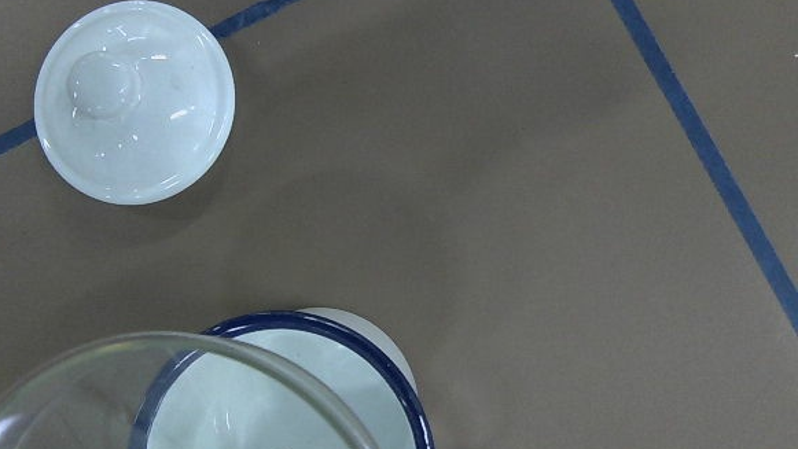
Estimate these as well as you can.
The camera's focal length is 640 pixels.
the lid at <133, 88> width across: 4 inches
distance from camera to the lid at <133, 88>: 12 inches
